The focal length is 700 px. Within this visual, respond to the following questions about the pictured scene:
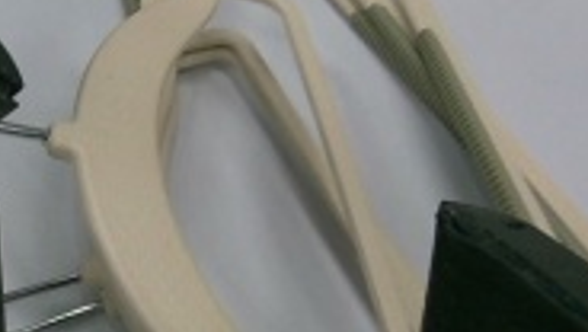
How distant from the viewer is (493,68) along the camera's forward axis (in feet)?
0.84

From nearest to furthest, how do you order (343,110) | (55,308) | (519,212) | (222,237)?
(55,308) → (222,237) → (519,212) → (343,110)

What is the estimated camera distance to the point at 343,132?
0.22 metres

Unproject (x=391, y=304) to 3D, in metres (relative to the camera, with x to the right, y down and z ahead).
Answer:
(0.024, 0.035, 0.181)

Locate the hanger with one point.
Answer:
(132,180)

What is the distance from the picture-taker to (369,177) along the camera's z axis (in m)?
0.21

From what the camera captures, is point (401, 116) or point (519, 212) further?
point (401, 116)

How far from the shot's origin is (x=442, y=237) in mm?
100

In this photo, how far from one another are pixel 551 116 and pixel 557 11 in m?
0.06

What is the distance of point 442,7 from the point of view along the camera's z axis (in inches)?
10.83

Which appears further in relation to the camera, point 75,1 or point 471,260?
point 75,1

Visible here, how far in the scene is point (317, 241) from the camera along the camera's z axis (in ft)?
0.64

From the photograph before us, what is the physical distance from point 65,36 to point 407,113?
0.384 ft

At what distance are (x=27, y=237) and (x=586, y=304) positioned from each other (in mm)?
142

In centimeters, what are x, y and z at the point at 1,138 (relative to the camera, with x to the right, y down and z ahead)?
(-8.8, -0.9, 19.8)

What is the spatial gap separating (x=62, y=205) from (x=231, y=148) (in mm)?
54

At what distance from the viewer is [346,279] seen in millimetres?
188

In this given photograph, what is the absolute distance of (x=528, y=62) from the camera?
0.855 ft
